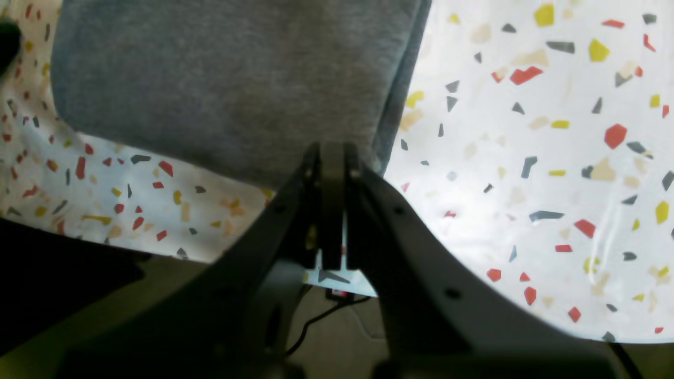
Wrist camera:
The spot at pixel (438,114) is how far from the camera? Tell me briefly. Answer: 7.3 inches or so.
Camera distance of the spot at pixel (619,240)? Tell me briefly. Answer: About 7.1 inches.
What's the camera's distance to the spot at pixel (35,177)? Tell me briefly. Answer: Estimated at 10.4 inches.
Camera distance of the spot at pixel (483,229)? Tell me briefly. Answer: Roughly 7.7 inches.
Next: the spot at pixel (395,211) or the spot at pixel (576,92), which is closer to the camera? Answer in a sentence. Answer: That would be the spot at pixel (395,211).
